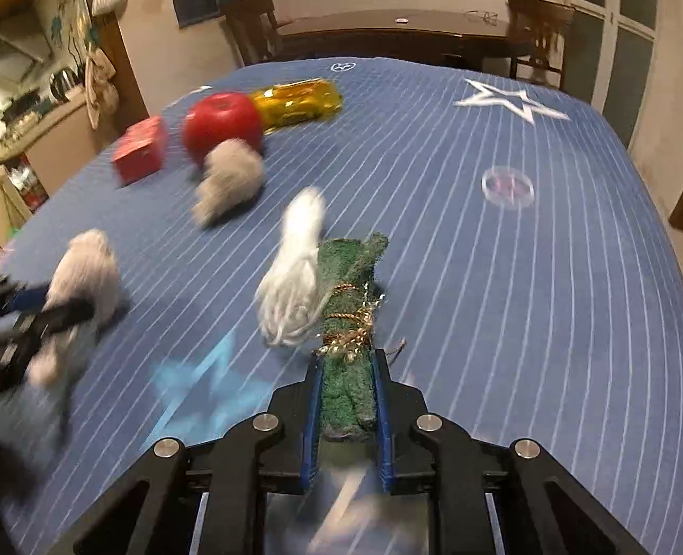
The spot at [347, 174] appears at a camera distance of 23.7 cm.
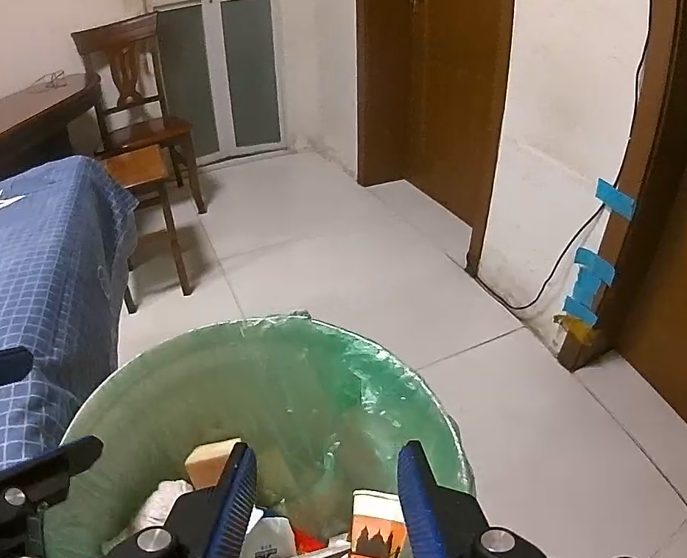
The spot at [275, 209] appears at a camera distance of 202.3 cm.
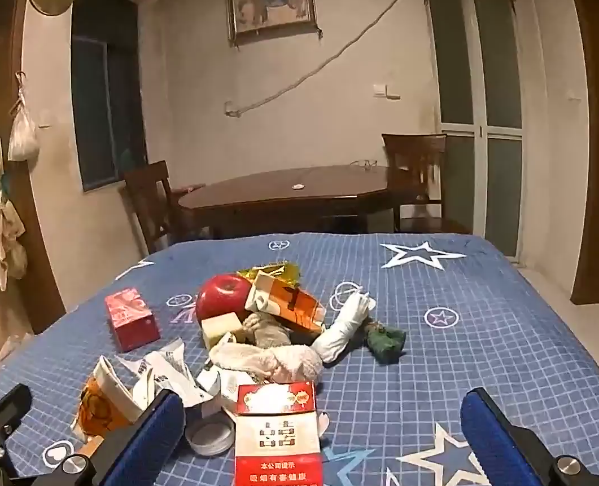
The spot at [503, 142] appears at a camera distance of 211.3 cm.
